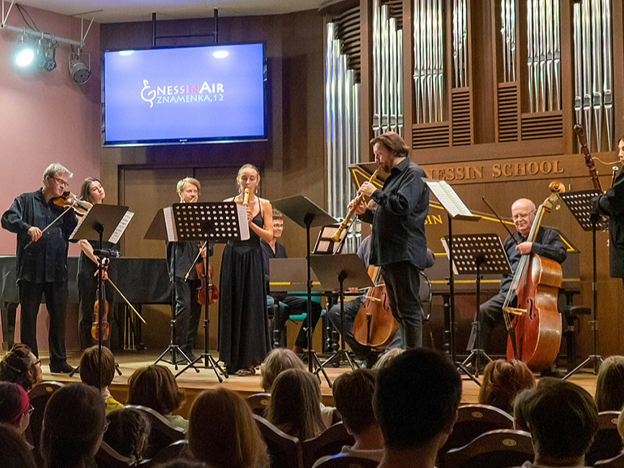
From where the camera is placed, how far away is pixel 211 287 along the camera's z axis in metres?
7.43

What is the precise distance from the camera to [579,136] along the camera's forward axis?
6010 mm

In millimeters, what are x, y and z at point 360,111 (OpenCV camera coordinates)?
(505, -1258, 9004)

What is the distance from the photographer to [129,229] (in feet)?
34.8

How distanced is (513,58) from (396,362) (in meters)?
6.71

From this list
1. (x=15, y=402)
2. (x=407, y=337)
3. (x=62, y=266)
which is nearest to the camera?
(x=15, y=402)

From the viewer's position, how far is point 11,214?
7007mm

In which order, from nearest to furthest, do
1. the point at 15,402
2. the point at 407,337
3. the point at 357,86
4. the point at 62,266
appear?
1. the point at 15,402
2. the point at 407,337
3. the point at 62,266
4. the point at 357,86

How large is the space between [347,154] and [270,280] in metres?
2.05

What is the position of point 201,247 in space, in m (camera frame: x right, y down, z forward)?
(-0.93, 0.11, 7.38)

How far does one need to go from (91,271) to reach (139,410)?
16.7 ft

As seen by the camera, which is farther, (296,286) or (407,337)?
(296,286)

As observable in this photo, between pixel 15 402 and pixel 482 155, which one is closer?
pixel 15 402

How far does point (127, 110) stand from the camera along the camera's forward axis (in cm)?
1017

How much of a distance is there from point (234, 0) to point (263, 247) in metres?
3.27

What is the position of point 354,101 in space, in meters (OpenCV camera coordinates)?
(0.44, -1.39, 9.13)

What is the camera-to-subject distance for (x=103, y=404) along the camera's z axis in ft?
8.09

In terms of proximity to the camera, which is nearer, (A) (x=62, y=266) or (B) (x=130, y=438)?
(B) (x=130, y=438)

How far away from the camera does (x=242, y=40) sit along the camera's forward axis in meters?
10.3

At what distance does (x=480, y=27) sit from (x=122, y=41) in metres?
4.54

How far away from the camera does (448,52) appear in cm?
843

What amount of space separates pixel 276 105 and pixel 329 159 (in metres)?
1.23

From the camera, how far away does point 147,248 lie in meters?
10.4
